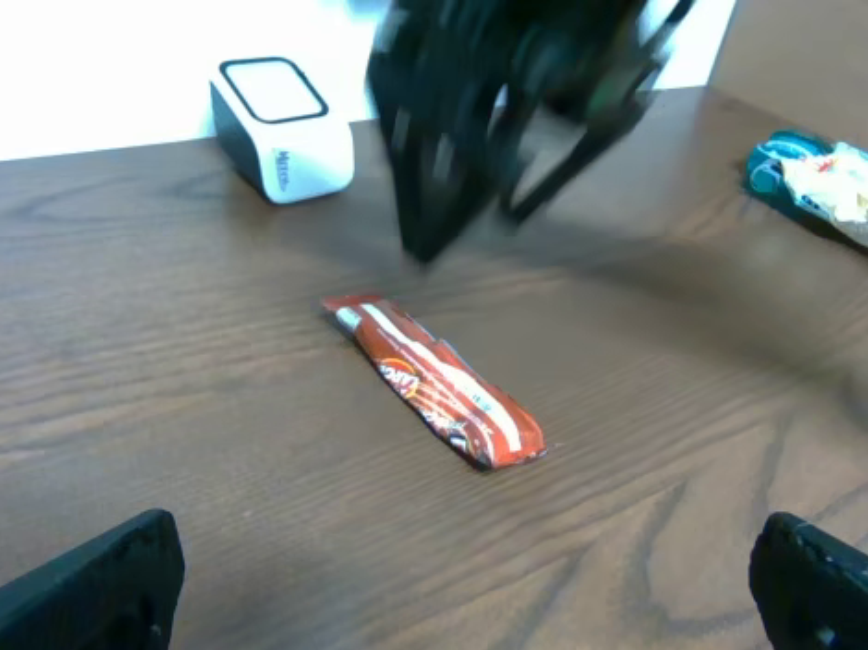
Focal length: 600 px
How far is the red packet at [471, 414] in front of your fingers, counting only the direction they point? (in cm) 20.4 centimeters.
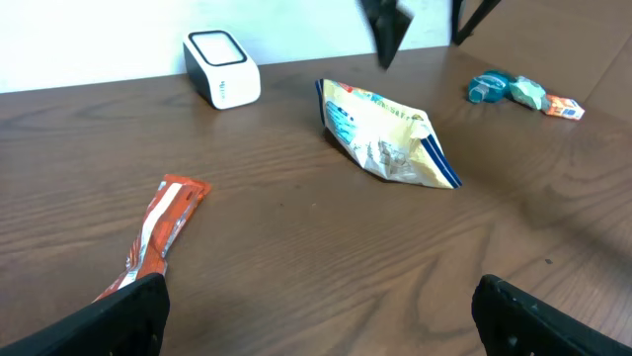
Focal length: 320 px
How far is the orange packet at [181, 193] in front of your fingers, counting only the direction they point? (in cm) 24.1 centimeters.
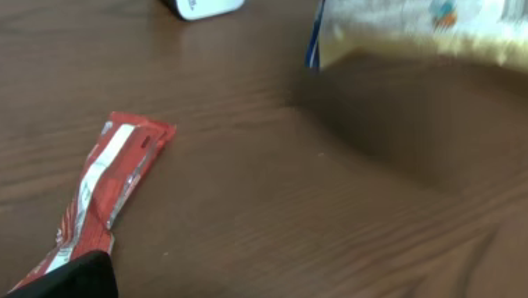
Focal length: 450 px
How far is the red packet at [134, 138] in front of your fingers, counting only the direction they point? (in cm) 24.2 centimeters.
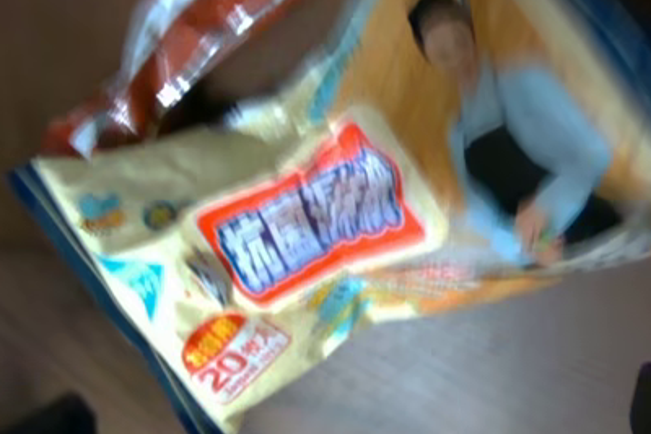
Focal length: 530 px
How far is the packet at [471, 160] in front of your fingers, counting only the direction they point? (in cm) 6.4 centimeters.
